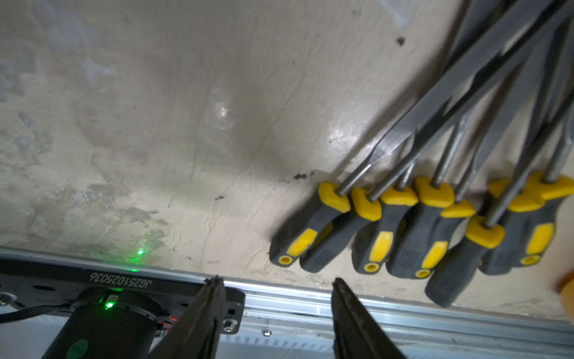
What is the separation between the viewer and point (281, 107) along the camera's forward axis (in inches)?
3.16

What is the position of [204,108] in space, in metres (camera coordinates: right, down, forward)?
(-0.030, -0.025, 0.081)

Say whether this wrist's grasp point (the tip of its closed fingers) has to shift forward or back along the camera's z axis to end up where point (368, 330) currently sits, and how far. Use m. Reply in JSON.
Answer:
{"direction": "back", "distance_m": 0.029}

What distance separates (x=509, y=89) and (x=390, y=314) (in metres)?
0.19

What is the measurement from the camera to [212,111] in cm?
8.2

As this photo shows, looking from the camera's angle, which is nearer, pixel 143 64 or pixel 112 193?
pixel 143 64

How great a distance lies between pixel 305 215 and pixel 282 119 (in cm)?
4.9

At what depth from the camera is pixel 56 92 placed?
79mm

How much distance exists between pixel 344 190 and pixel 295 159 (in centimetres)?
2.8

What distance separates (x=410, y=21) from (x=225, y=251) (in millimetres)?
144

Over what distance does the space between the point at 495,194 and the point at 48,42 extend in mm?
192

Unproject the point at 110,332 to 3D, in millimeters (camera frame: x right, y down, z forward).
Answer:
(-127, 111, 150)

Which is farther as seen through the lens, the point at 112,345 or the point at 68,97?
the point at 112,345

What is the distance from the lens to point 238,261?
0.14 metres

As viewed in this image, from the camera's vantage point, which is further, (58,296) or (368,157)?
(58,296)

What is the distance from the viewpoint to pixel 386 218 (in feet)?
0.33

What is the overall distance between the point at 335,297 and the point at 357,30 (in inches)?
4.04

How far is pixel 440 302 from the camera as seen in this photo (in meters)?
0.12

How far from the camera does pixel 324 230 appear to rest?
10.8cm

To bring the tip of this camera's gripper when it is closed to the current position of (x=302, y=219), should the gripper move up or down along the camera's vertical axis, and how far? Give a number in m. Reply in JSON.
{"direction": "up", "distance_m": 0.028}

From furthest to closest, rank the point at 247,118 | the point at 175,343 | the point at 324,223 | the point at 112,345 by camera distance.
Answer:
the point at 112,345
the point at 324,223
the point at 247,118
the point at 175,343

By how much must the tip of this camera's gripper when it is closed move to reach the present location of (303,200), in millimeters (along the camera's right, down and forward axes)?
(13, -38, 14)

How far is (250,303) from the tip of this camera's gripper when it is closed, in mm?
106

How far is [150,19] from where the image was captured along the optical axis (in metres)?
0.07

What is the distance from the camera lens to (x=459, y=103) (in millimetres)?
74

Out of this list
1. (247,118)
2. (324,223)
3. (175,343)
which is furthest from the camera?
(324,223)

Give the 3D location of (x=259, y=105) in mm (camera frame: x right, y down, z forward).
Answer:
(-8, -26, 80)
